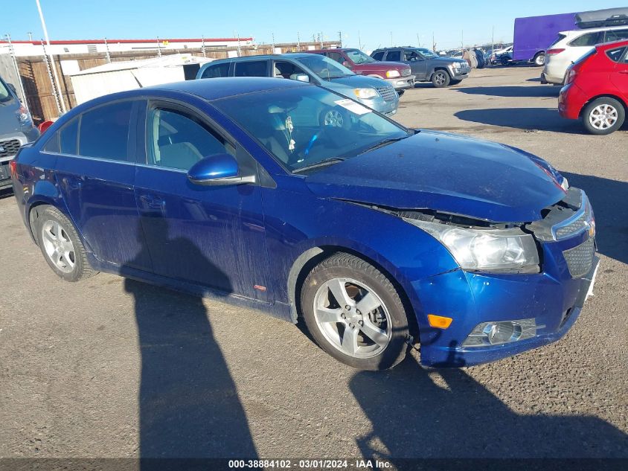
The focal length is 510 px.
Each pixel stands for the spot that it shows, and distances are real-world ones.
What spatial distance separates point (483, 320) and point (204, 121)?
221 centimetres

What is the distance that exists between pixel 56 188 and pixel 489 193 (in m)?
3.55

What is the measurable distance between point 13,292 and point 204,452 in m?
3.12

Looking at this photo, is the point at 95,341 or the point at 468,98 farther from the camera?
the point at 468,98

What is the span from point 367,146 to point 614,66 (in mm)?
7489

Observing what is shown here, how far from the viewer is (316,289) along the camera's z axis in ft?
10.1

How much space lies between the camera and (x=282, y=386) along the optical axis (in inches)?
120

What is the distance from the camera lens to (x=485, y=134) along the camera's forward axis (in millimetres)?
10268

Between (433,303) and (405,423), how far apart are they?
2.08 ft

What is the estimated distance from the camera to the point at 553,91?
16.9 m

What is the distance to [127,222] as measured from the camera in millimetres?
3909

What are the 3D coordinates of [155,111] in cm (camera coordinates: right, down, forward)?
(-117, -92, 378)

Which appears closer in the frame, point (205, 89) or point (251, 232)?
point (251, 232)

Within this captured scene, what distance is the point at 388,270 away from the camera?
275 centimetres

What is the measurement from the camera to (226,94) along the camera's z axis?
3.76 m

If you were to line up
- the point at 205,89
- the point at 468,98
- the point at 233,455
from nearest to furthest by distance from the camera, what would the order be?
the point at 233,455
the point at 205,89
the point at 468,98

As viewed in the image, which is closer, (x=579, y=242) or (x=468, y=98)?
(x=579, y=242)

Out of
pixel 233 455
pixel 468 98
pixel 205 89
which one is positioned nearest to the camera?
pixel 233 455

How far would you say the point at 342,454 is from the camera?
251 cm

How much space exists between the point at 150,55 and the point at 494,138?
19.6 m

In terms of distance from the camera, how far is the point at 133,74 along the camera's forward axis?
18323 millimetres

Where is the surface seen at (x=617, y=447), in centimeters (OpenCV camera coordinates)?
(140, 98, 237)

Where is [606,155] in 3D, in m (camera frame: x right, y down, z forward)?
(4.49, -1.24, 7.89)
